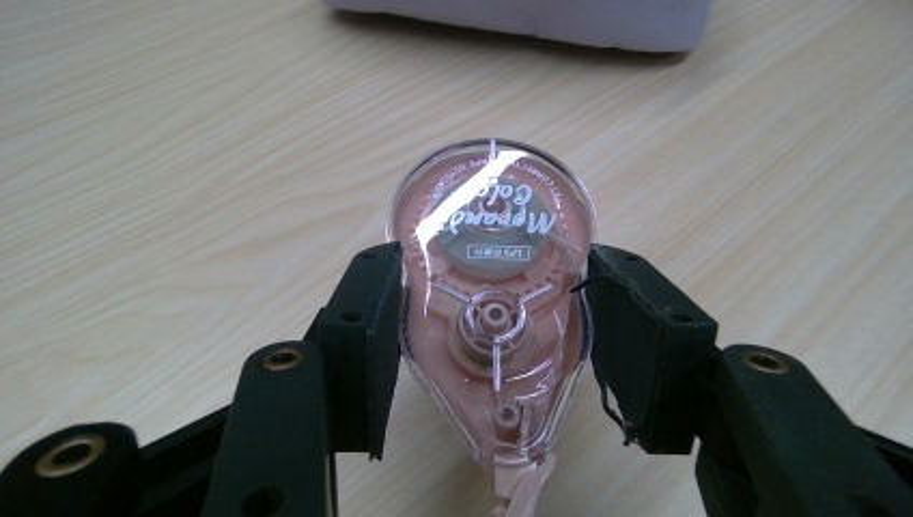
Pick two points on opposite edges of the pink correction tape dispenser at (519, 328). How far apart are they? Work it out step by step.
Actual span ≈ 3.6 cm
Edge pixels: (403, 328), (586, 328)
Apparent span = 586 − 403 = 183 px
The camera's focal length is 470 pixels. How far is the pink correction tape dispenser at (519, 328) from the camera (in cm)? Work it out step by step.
Distance from the camera = focal length × actual span / apparent span = 470 × 3.6 / 183 = 9.2 cm
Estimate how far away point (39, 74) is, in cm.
27.3
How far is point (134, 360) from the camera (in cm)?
15.6
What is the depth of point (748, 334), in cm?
15.0
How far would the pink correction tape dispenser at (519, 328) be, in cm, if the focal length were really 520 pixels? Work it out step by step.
Distance from the camera = focal length × actual span / apparent span = 520 × 3.6 / 183 = 10.2 cm
